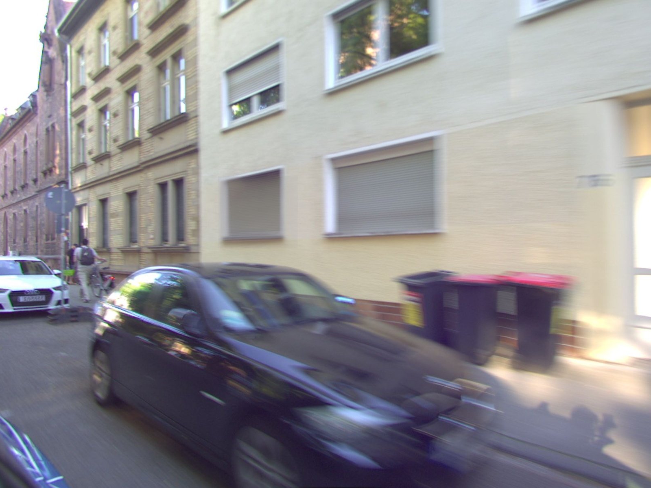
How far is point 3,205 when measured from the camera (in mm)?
31369

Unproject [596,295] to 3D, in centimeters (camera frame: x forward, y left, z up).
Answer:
(465, -320, -60)

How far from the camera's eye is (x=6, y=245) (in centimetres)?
3146

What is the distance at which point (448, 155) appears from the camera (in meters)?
5.99

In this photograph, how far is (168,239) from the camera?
40.8ft

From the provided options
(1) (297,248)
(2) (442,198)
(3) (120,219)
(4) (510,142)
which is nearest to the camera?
(4) (510,142)

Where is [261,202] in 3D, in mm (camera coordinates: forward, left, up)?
(9729, 1506, 966)

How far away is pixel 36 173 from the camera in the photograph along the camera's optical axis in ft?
80.5

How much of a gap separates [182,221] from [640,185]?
35.6 feet

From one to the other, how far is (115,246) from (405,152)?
12947mm

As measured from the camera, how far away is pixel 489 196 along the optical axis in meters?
5.54

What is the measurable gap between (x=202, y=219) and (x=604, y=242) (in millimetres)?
9092

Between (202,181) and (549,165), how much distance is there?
854 centimetres

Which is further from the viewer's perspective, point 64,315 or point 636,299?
point 64,315

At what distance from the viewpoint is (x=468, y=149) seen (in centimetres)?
577

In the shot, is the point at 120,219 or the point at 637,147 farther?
the point at 120,219

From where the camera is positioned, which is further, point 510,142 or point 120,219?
point 120,219

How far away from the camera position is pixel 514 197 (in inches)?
210

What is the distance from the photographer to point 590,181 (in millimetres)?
4734

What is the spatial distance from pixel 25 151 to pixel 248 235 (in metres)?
24.5

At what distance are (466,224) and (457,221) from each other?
0.53ft

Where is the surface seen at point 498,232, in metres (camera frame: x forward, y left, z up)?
(5.49, -2.39, 0.15)

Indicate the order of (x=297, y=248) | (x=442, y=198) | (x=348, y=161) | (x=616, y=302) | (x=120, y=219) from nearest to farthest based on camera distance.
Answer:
(x=616, y=302), (x=442, y=198), (x=348, y=161), (x=297, y=248), (x=120, y=219)
